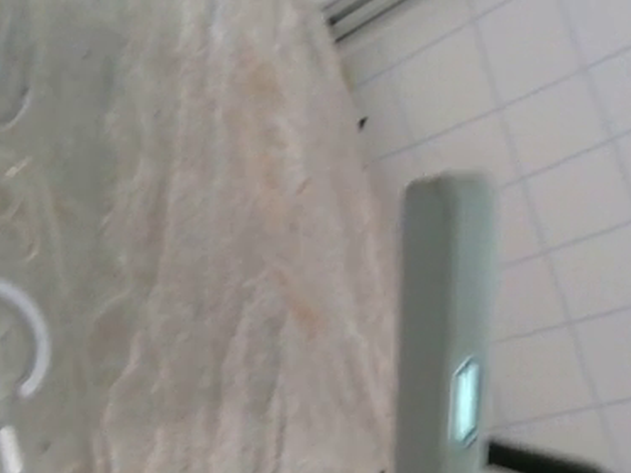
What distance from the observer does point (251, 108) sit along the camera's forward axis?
1.623ft

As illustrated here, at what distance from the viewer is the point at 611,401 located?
574 mm

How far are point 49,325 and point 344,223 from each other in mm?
301

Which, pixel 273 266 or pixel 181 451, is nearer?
pixel 181 451

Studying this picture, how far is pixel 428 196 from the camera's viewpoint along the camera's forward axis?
0.154 meters

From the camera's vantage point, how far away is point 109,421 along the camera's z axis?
0.973 ft

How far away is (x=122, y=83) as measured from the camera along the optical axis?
39.0cm

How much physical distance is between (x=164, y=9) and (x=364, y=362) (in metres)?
0.284

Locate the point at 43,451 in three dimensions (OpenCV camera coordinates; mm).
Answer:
(-112, 89, 265)

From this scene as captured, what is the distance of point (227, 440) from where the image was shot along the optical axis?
0.352 meters

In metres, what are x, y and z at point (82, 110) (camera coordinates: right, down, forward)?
(-0.123, -0.066, 0.355)

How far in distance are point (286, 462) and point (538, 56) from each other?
444 mm

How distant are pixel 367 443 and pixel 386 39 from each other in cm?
43.1

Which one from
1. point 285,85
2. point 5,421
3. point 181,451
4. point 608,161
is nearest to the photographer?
point 5,421

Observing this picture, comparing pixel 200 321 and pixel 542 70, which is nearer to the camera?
pixel 200 321

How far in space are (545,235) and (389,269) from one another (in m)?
0.151

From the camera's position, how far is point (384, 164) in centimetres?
70.5

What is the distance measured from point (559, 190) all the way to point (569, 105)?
0.249 ft

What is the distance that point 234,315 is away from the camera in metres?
0.396

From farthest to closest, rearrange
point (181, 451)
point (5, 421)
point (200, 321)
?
point (200, 321) → point (181, 451) → point (5, 421)

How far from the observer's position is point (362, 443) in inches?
18.01

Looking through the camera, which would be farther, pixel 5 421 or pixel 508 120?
pixel 508 120

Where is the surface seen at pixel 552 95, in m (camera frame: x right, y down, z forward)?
(0.216, -0.128, 0.618)
